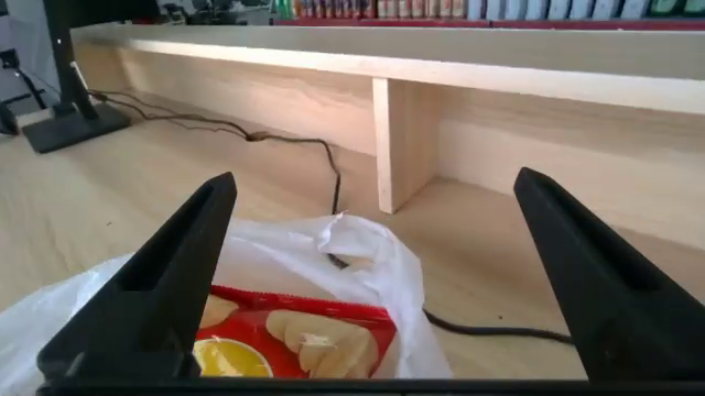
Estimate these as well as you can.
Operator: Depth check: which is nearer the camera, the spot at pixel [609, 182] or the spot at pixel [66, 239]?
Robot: The spot at pixel [609, 182]
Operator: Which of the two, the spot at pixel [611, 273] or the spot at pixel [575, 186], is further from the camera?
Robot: The spot at pixel [575, 186]
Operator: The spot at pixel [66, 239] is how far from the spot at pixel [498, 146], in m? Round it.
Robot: 0.55 m
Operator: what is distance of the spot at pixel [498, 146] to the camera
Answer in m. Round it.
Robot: 0.39 m
